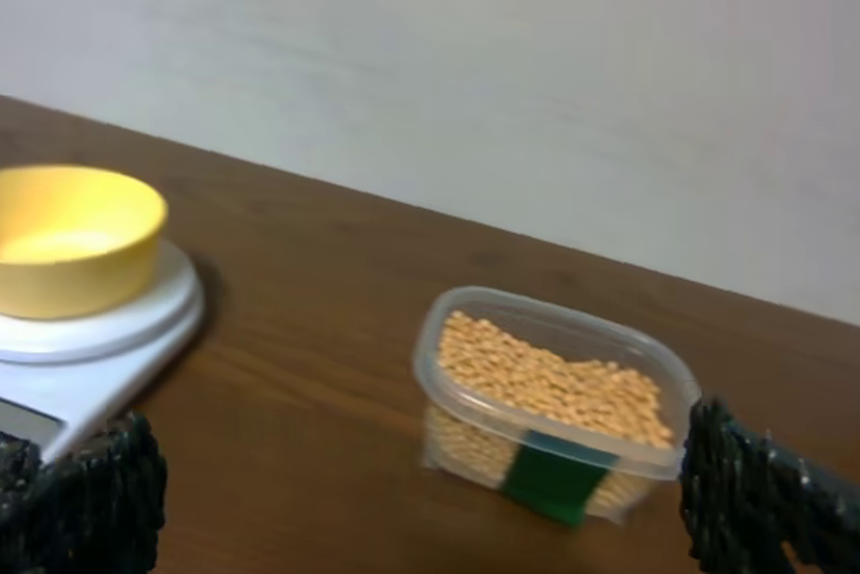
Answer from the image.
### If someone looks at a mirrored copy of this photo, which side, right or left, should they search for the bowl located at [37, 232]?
right

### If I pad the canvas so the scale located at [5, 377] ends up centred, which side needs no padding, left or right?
right

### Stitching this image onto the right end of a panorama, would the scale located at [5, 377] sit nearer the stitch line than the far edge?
yes

